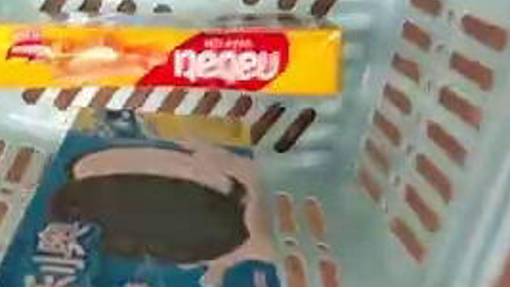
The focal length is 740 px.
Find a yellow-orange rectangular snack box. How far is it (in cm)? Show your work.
Location: (274, 58)
Opposite edges: (152, 85), (154, 26)
Size in the image = sqrt((154 - 152)^2 + (85 - 26)^2) = 59 px
Real size ≈ 3.1 cm
Depth = focal length * real size / size in the image = 740 * 3.1 / 59 = 38.9 cm
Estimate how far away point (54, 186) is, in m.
0.18
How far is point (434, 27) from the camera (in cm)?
40.7
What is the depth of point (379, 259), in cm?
41.8
